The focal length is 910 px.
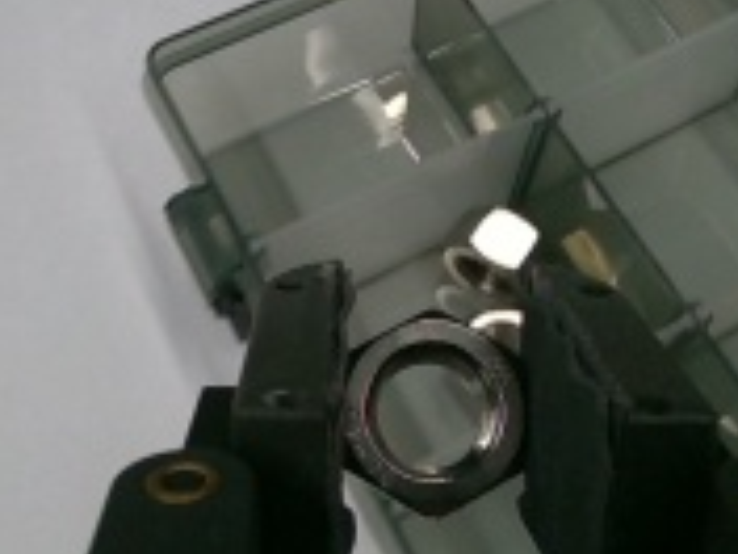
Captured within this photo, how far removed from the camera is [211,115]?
0.21m

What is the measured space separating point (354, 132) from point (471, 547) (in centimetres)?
10.0

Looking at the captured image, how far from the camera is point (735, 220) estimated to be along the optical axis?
0.21 metres

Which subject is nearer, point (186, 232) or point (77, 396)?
point (186, 232)

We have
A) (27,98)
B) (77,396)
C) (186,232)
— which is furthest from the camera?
(27,98)

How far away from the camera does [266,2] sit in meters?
0.18

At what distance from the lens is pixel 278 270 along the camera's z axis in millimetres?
172

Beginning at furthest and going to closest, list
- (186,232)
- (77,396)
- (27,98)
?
1. (27,98)
2. (77,396)
3. (186,232)

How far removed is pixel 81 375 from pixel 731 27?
0.15 meters

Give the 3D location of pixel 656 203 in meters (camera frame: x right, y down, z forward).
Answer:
(0.067, -0.017, 0.214)

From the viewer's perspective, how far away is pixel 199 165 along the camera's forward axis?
0.17 metres

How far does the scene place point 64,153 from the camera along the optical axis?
0.717ft

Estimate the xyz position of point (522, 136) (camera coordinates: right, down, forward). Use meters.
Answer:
(0.030, -0.027, 0.178)

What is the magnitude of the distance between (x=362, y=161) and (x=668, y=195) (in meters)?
0.07

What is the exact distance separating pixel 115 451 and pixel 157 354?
2.2cm

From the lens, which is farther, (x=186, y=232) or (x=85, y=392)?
(x=85, y=392)

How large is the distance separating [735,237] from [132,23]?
0.16 m

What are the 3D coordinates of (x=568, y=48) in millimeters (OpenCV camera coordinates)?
(50, -58, 231)

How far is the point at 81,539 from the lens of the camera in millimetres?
183

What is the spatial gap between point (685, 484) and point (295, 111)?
16.9 centimetres

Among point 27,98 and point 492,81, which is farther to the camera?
point 27,98

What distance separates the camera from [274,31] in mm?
190

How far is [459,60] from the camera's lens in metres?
0.20
